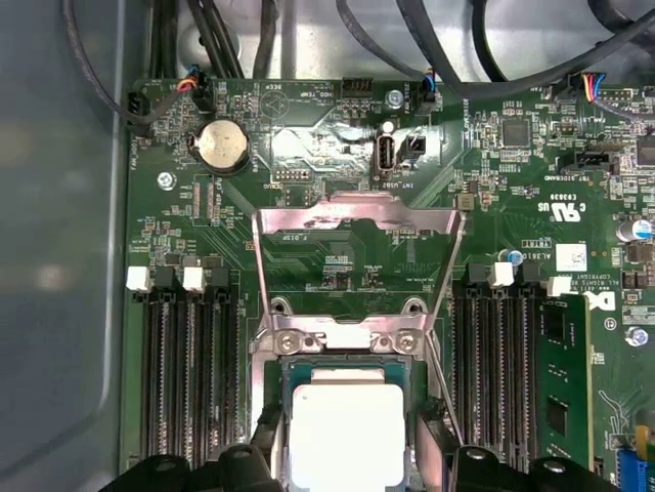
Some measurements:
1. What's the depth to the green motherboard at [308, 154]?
~7 inches
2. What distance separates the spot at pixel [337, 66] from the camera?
~7 inches
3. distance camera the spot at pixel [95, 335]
~6 inches
